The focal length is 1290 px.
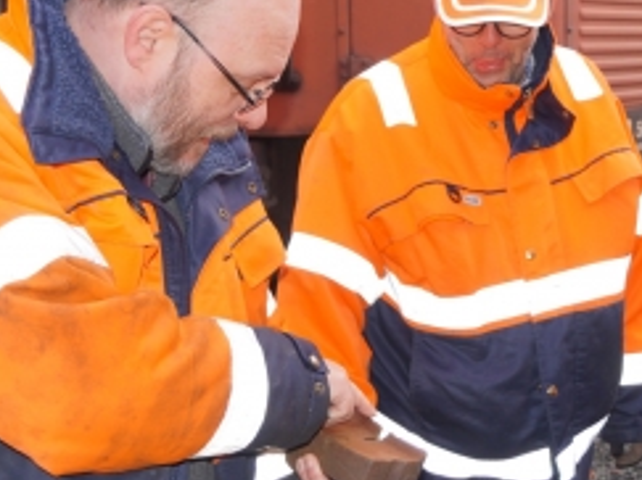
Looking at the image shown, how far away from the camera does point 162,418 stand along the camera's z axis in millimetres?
1443

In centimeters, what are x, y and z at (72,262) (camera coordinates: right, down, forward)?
(-26, 2, 141)

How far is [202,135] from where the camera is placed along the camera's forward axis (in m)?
1.72

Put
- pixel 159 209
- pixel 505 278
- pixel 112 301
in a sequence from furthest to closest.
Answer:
pixel 505 278, pixel 159 209, pixel 112 301

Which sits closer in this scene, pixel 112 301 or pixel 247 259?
pixel 112 301

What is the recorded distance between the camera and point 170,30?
162cm

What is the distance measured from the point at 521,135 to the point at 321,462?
3.20 feet

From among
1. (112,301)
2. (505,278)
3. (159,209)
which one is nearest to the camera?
(112,301)

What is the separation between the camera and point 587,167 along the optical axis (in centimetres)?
261

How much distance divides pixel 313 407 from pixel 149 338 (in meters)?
0.28

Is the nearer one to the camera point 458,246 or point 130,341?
point 130,341

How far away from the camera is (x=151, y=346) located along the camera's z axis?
1430mm

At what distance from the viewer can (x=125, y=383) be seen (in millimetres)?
1407

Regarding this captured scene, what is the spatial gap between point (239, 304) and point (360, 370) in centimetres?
87

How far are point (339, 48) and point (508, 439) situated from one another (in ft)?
6.43

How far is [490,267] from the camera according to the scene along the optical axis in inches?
98.4

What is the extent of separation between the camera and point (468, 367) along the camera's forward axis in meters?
2.51

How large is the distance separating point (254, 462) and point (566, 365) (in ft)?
2.60

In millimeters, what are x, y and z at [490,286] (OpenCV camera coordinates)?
(331, 91, 2505)

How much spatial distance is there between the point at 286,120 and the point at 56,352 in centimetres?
281

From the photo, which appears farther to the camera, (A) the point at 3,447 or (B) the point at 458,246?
(B) the point at 458,246

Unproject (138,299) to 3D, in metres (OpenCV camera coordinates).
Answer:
(-0.20, 0.07, 1.44)

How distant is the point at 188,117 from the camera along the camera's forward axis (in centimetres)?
168
